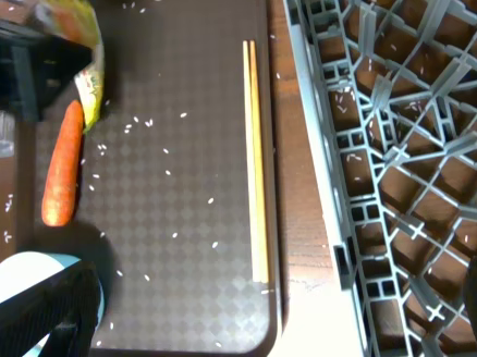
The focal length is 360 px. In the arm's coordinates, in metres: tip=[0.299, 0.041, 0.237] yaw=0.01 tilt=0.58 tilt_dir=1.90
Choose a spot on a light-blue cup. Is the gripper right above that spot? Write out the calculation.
Light-blue cup: pixel (27, 268)
Going straight down, the gripper lands at: (328, 237)
Gap right in the picture ~ -0.297 m
Gap up in the picture ~ -0.043 m
Picture right, in the arm's axes = (cos(yaw), sin(yaw)) = (cos(0.01), sin(0.01)) = (1.000, 0.010)
Picture up, in the arm's axes = (-sin(yaw), cos(yaw)) = (-0.010, 1.000)
Move = gap right * picture right + gap up * picture up = -0.297 * (1.000, 0.010) + (-0.043) * (-0.010, 1.000) = (-0.297, -0.046) m
New position = tip + move = (0.299, 0.041) + (-0.297, -0.046) = (0.002, -0.005) m
Distance to move = sqrt((-0.297)**2 + (-0.046)**2) = 0.301 m
Lined up (within 0.02 m)? 0.301 >= 0.02, so no
